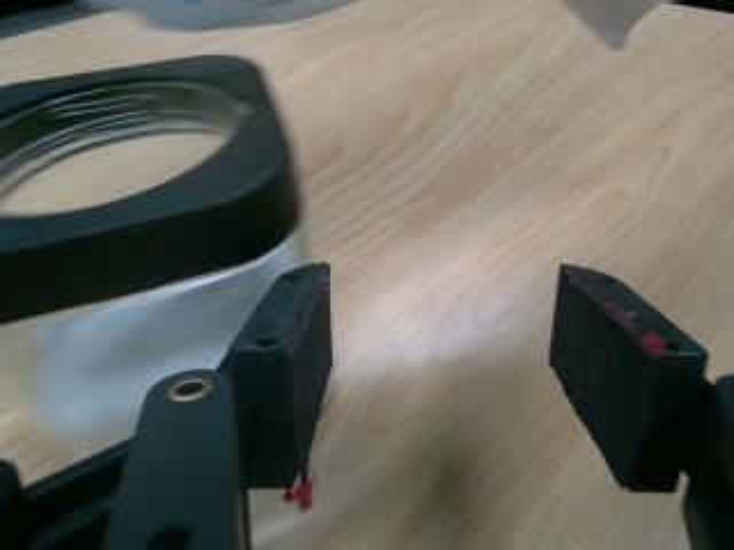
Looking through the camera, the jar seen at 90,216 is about 3.4 in away.
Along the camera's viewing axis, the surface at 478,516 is 4.9 in out.
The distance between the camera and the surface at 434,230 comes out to 8.1 in.
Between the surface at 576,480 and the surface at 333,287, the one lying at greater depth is the surface at 333,287.
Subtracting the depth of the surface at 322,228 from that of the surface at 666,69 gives 3.6 in.
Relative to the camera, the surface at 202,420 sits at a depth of 2.4 in.
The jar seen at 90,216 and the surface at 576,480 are 5.0 in apart.
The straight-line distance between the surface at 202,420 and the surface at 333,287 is 4.9 in.
